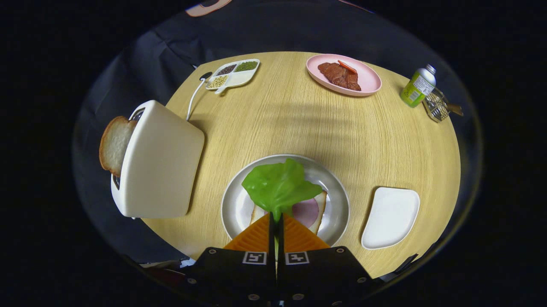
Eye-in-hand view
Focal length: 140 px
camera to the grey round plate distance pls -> 22.6 centimeters
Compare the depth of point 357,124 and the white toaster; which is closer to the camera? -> the white toaster
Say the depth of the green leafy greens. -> 14.9 centimeters
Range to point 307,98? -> 29.0 centimeters
